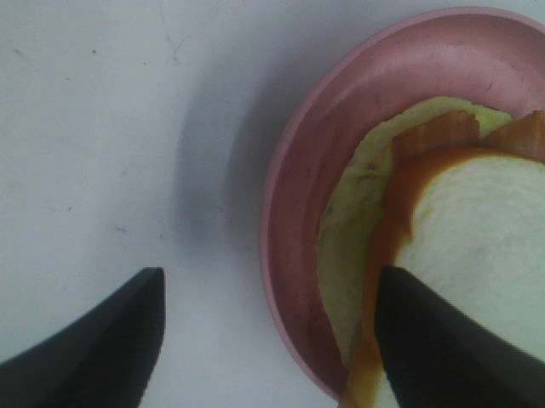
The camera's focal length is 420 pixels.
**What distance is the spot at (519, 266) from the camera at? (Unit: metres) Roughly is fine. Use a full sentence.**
Along the camera's viewing axis, the spot at (519, 266) is 0.20 metres out.

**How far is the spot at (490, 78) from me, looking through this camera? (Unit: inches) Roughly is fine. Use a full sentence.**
Along the camera's viewing axis, the spot at (490, 78) is 9 inches out.

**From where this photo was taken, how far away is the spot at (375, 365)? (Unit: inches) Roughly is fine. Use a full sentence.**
The depth of the spot at (375, 365) is 7 inches.

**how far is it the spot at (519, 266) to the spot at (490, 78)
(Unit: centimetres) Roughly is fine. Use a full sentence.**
distance from the spot at (519, 266) to the spot at (490, 78) is roughly 10 centimetres

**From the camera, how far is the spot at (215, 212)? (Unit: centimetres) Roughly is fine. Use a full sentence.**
The spot at (215, 212) lies at roughly 20 centimetres from the camera.

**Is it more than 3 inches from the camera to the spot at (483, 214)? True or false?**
True

